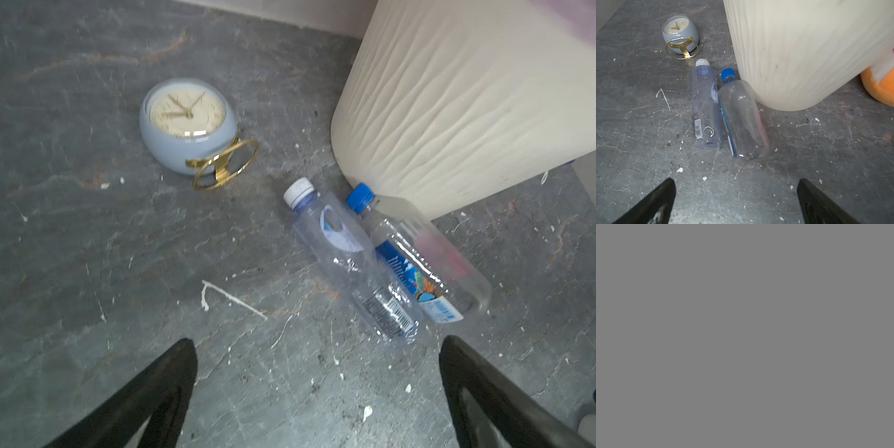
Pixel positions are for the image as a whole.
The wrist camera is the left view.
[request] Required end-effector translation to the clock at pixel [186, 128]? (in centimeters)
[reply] 12.0 cm left, 4.8 cm up and 18.0 cm forward to get there.
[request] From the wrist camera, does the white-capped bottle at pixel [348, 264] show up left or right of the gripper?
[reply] Right, that's it.
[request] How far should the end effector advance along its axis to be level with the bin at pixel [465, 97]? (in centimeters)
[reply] About 13.2 cm.
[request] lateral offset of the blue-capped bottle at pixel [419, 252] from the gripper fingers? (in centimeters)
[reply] 10.4 cm right to line up with the blue-capped bottle at pixel [419, 252].
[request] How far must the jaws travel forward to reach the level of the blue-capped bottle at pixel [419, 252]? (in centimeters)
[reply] Around 14.9 cm to go.
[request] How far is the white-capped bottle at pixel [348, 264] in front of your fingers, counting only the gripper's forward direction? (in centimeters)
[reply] 13.1 cm more.
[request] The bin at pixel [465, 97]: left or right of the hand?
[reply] Easy: right.
